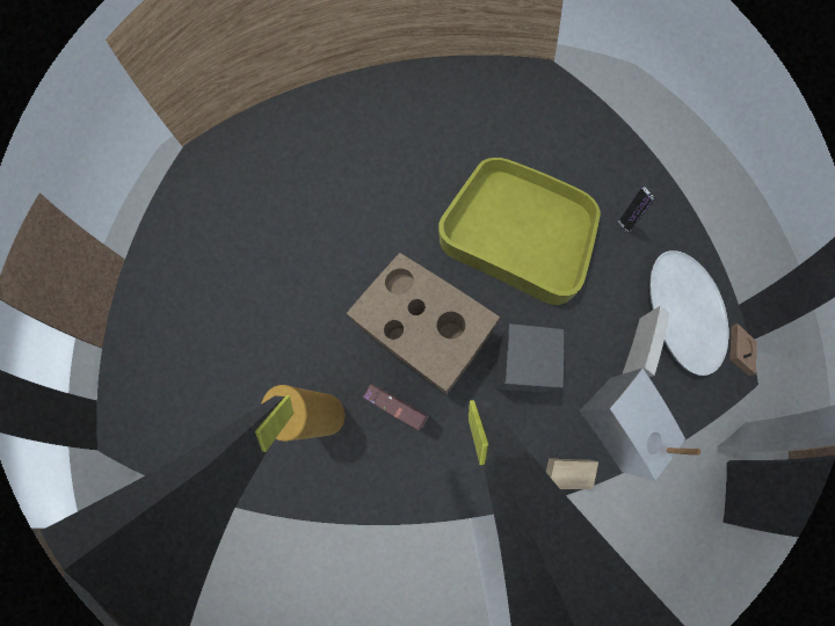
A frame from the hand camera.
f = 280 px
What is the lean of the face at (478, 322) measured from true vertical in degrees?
About 90 deg.
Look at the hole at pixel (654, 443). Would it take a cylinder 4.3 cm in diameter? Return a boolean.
False
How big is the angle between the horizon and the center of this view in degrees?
About 69 deg.
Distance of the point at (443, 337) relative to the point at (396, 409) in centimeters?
About 7.2 cm.
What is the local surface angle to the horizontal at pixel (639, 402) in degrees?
About 0 deg.
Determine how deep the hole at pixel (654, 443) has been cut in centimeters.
About 0.9 cm.
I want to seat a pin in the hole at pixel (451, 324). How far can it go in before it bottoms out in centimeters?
About 3.4 cm.
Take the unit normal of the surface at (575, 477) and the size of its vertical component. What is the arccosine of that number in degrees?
About 0 deg.
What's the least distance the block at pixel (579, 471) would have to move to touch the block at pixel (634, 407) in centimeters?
About 2.1 cm.
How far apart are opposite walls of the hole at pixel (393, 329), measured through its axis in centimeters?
About 1.8 cm.
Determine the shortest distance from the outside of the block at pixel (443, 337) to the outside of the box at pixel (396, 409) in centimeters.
About 2.6 cm.
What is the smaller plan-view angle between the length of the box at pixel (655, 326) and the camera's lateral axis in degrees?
About 55 deg.
